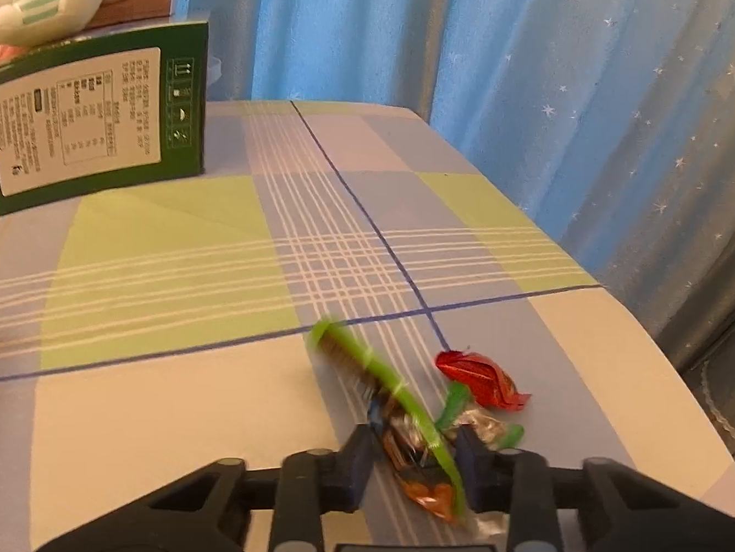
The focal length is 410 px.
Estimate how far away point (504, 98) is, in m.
0.599
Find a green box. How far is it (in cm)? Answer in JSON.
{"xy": [104, 109], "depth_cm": 19.9}
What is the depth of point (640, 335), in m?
0.283
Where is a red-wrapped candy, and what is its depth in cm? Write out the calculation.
Position in the image: (492, 387)
Opposite edges: (450, 351), (517, 410)
Span in pixels = sqrt((517 - 450)^2 + (410 - 351)^2) = 89 px
Real span: about 4.4 cm
Depth = focal length * real span / span in pixels = 410 * 4.4 / 89 = 20.3 cm
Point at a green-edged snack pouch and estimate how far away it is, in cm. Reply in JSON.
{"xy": [425, 466], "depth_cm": 14.6}
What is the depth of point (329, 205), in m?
0.291
